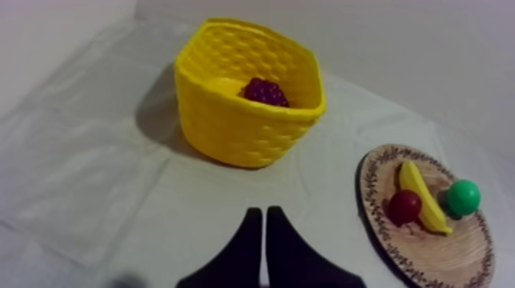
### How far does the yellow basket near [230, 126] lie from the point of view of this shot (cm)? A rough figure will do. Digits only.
33

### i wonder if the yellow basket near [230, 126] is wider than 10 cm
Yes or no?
yes

